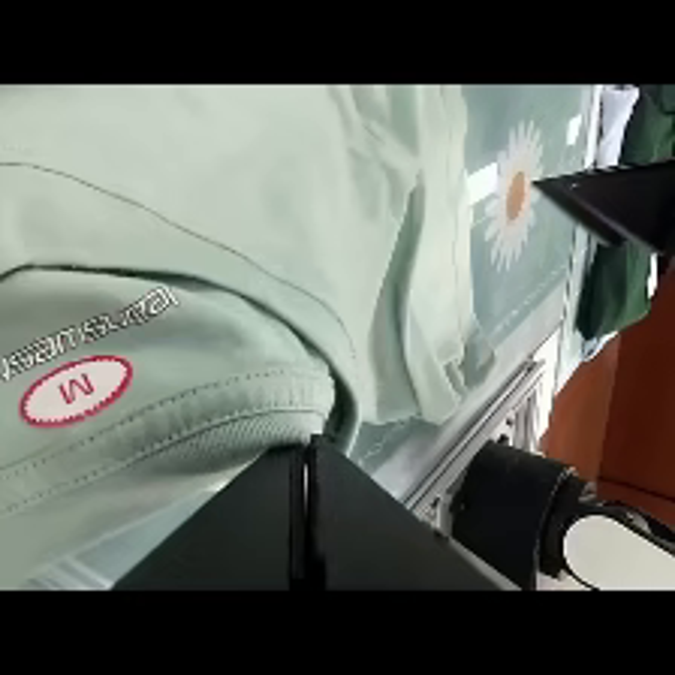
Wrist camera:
depth of the spot at pixel [549, 109] relative to the spot at pixel [390, 326], how much more
A) 0.326 m
B) 0.172 m
Answer: B
distance camera the spot at pixel [387, 456]
A) 0.485 m
B) 0.902 m
Answer: A
Need the closer of the spot at pixel [577, 245] and the spot at pixel [543, 571] to the camera.
A) the spot at pixel [543, 571]
B) the spot at pixel [577, 245]
Answer: A
Depth estimate for the spot at pixel [504, 543], please.
A) 1.027 m
B) 3.612 m
C) 1.926 m
D) 0.548 m
Answer: D
